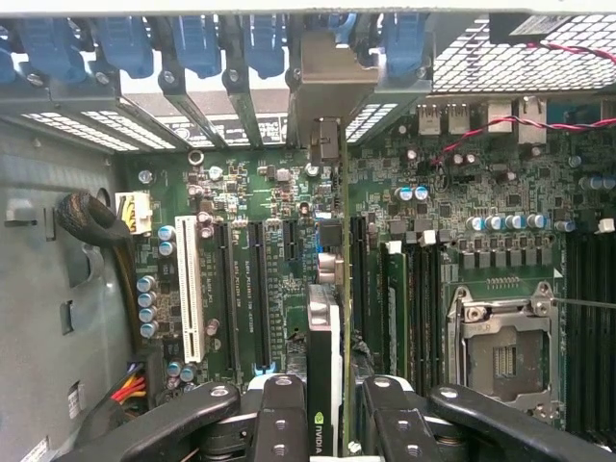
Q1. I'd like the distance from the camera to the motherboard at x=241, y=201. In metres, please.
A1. 0.231 m

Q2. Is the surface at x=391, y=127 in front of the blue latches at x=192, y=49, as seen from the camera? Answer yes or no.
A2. No

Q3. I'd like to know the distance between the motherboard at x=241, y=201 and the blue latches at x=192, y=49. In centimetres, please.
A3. 12.8 cm

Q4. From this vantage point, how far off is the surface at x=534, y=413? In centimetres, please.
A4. 24.8 cm

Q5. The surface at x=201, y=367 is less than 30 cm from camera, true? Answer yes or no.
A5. Yes

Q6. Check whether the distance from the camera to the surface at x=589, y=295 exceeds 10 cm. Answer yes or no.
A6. Yes

